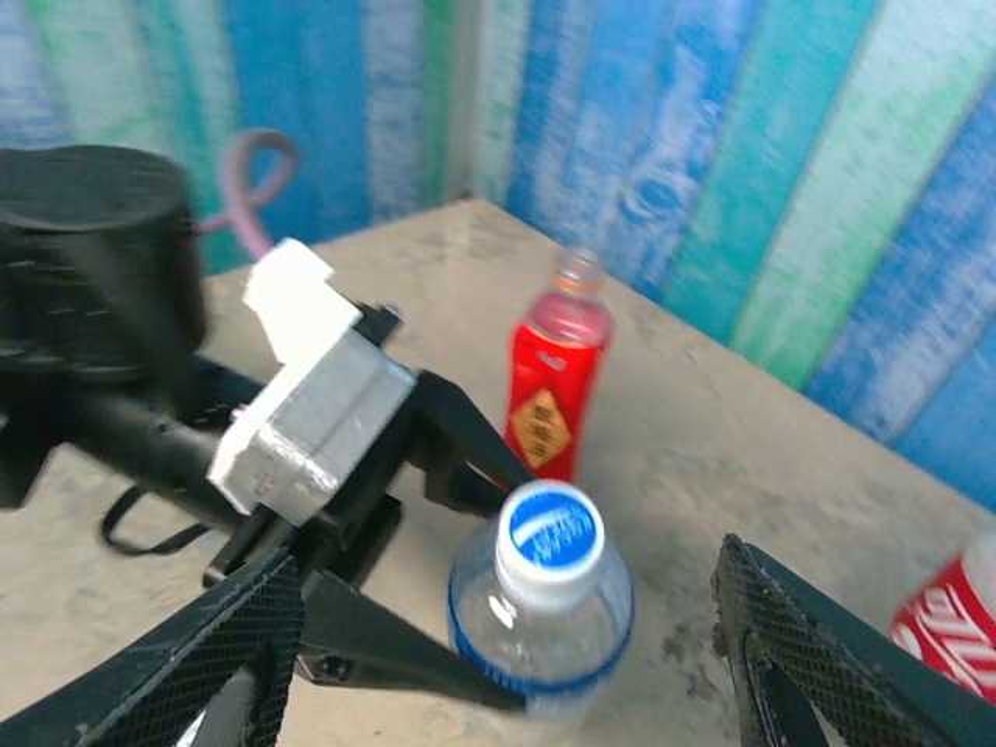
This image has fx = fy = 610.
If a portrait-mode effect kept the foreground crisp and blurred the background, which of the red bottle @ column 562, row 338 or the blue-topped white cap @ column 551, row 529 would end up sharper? The blue-topped white cap
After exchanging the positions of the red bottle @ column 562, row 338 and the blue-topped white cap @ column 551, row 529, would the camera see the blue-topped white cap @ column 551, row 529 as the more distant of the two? Yes
